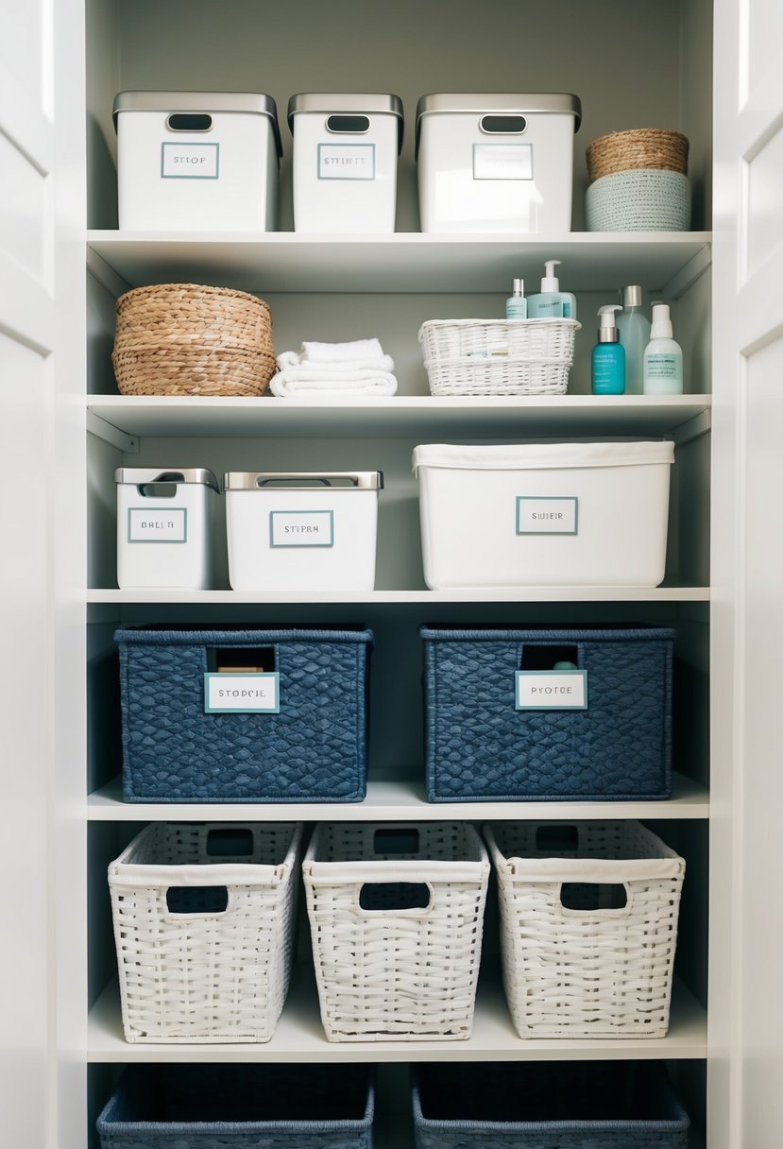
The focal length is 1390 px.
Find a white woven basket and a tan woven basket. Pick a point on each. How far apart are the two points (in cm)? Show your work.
White woven basket: pixel (395, 929), depth ≈ 193.1 cm
Tan woven basket: pixel (192, 341), depth ≈ 198.7 cm
Difference across the image ≈ 87.2 cm
Depth difference = 198.7 − 193.1 = 5.6 cm
Total distance = √(difference across the image² + depth difference²) = √(87.2² + 5.6²) = 87.4 cm
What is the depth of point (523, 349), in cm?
199.3
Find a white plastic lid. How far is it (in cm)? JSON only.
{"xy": [543, 456], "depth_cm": 199.0}
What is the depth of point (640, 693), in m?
1.995
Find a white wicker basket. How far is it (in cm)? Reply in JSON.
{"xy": [580, 936], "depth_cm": 194.3}
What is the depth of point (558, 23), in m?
2.254
